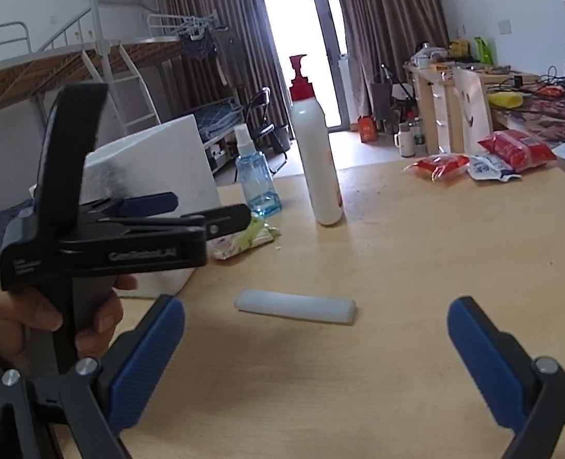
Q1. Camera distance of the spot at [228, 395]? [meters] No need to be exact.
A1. Close to 0.21 meters.

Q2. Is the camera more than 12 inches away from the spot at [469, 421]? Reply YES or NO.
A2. NO

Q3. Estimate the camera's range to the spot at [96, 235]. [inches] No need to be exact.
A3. That's 6 inches.

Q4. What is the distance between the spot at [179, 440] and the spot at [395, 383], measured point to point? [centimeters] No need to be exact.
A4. roughly 15 centimeters

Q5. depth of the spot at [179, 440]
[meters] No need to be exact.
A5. Depth: 0.18 meters.

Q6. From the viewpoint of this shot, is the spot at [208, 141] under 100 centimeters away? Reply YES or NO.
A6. NO

